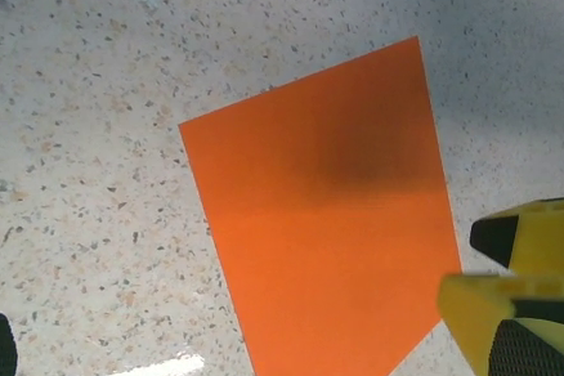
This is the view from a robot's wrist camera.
| lateral correction for the thin bright orange paper sheet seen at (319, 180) | right |
| forward reach from the jaw tips to the thin bright orange paper sheet (millimeters) | 166 |
